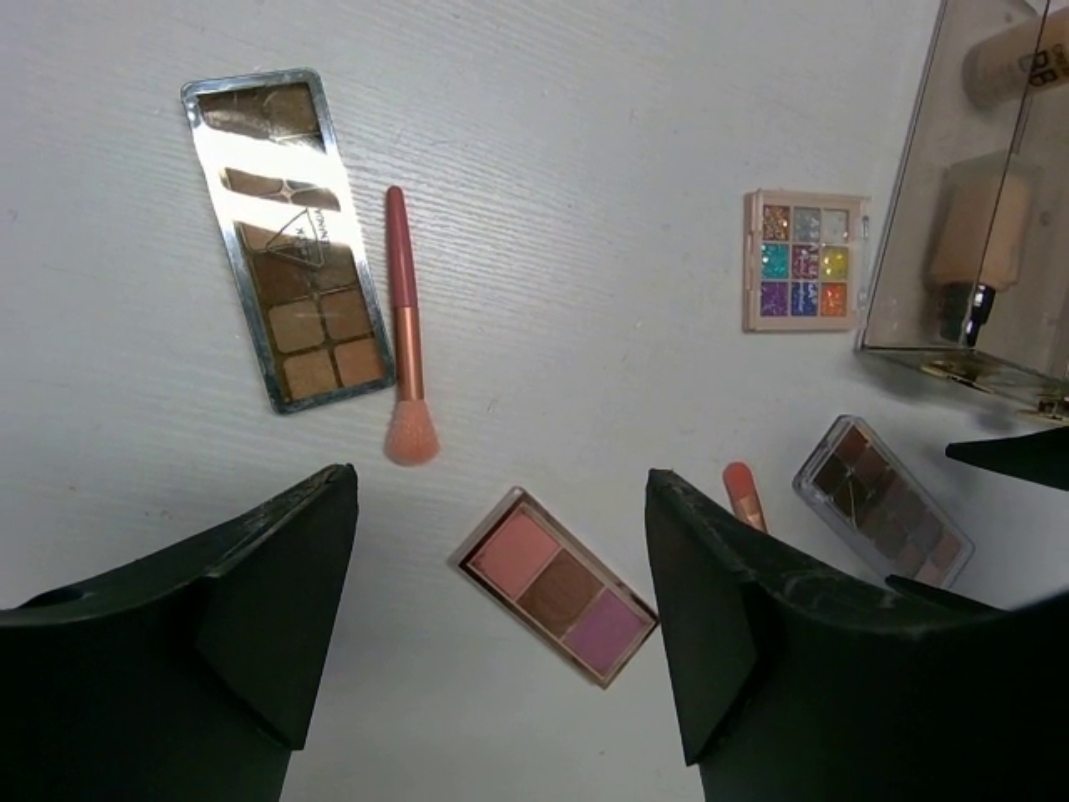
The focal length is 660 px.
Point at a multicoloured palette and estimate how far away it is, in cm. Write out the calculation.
Location: (804, 238)
Endpoints: (802, 330), (807, 195)
Size in the image = √((807 − 802)² + (330 − 195)²) = 135 px
Real size ≈ 7.0 cm
Distance = focal length × real size ÷ size in the image = 660 × 7.0 ÷ 135 = 34.2 cm
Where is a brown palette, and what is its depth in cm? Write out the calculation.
Location: (261, 126)
Endpoints: (248, 77), (336, 398)
Size in the image = √((336 − 248)² + (398 − 77)²) = 333 px
Real size ≈ 13.0 cm
Distance = focal length × real size ÷ size in the image = 660 × 13.0 ÷ 333 = 25.8 cm
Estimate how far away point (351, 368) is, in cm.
27.5
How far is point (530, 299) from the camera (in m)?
0.302
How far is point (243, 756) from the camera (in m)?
0.092
